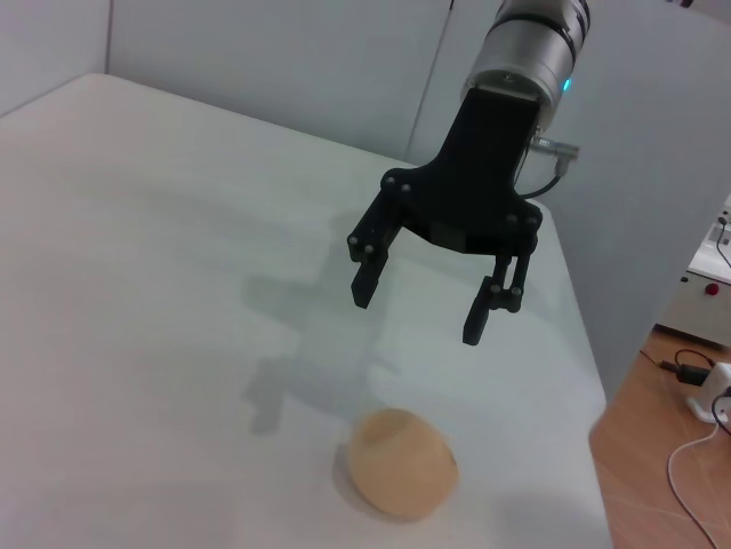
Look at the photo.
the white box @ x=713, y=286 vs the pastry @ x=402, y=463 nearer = pastry
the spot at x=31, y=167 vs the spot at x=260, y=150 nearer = spot at x=31, y=167
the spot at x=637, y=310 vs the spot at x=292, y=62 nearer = spot at x=292, y=62
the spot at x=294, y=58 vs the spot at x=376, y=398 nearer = spot at x=376, y=398
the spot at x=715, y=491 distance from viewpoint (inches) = 57.2
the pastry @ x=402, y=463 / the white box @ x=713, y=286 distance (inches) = 69.2
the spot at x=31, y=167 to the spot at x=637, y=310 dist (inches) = 30.9
